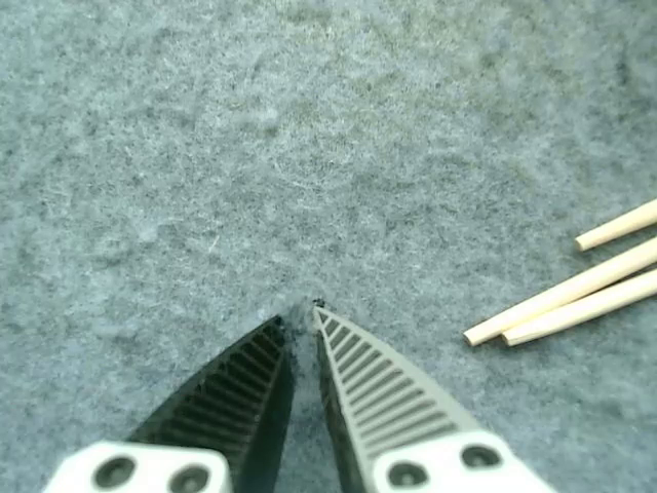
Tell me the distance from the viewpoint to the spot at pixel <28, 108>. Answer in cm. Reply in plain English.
The distance from the camera to the spot at pixel <28, 108> is 14.5 centimeters.
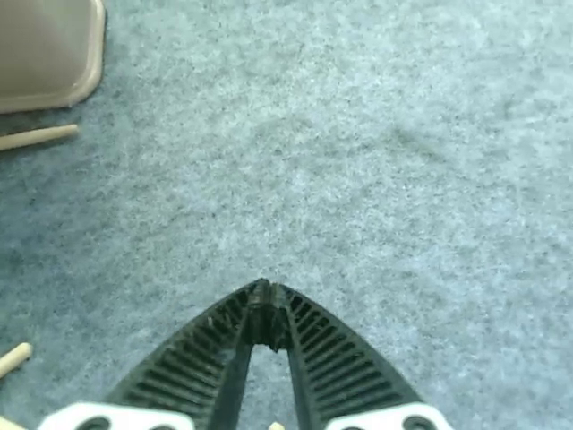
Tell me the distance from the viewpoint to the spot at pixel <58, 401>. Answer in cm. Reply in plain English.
The distance from the camera to the spot at pixel <58, 401> is 14.0 centimeters.
